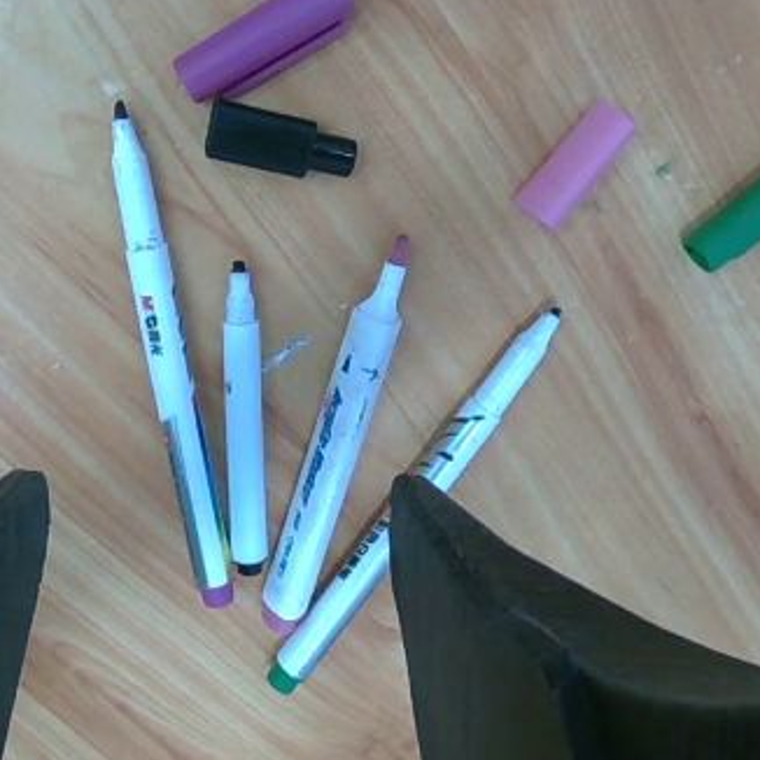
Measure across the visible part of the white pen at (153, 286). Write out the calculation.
Actual span: about 13.1 cm
Endpoints: (116, 104), (218, 607)
Span in pixels = sqrt((218 - 116)^2 + (607 - 104)^2) = 513 px
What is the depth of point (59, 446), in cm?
23.5
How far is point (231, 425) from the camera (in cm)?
22.9
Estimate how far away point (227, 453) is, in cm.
23.9
